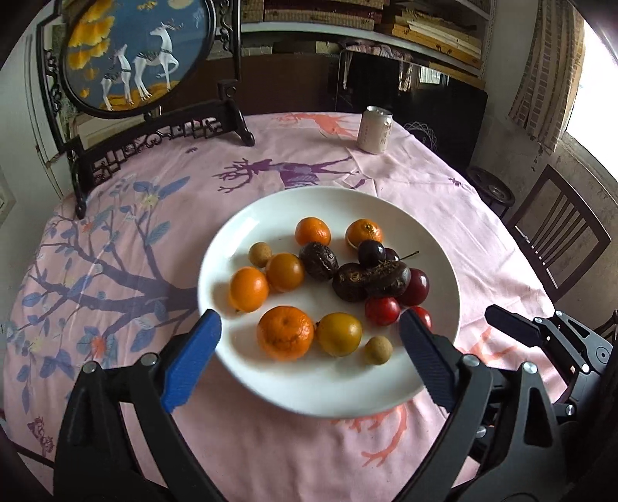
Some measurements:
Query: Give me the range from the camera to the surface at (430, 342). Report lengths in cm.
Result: 8.1 cm
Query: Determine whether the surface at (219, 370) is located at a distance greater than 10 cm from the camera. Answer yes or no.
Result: yes
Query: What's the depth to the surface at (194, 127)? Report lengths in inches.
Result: 16.0 in
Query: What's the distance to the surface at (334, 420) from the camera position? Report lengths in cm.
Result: 15.4 cm
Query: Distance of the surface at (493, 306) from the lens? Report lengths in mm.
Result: 141 mm
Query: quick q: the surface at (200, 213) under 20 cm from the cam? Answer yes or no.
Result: no
